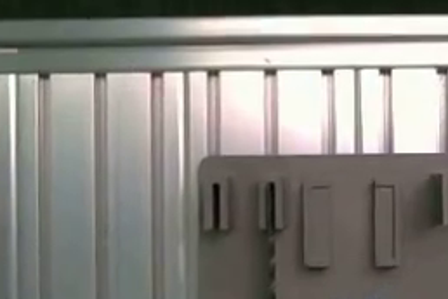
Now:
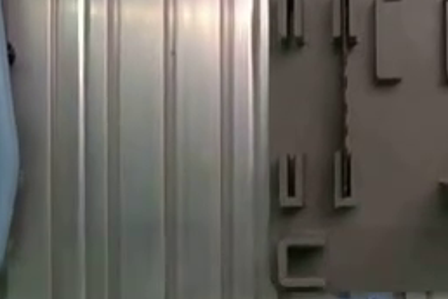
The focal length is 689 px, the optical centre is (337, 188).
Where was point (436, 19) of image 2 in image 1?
[365, 205]
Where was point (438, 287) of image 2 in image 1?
out of view
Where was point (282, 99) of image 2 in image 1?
[212, 283]
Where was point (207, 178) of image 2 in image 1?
out of view
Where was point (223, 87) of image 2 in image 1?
[154, 269]
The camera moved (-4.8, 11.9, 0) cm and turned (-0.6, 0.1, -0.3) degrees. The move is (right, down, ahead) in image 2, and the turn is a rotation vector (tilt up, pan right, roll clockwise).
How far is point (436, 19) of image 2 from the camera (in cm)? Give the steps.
In image 1: (365, 205)
Lens distortion: small
With the camera's turn undone = (365, 205) rotated by (0.6, -0.1, 0.3) degrees = (364, 198)
Disparity in y = 198 - 19 = 179 px
Pixels from centre = 198 - 188 = 10 px
Depth = (focal length * move down - pixels from centre * move ahead) / disparity = (689 * 11.9 - 10 * 0) / 179 = (8199.1 - 0) / 179 = 8199.1 / 179 = 45.8 cm
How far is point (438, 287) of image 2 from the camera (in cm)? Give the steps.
In image 1: out of view, so can't triangulate
Depth ~ 46.9 cm
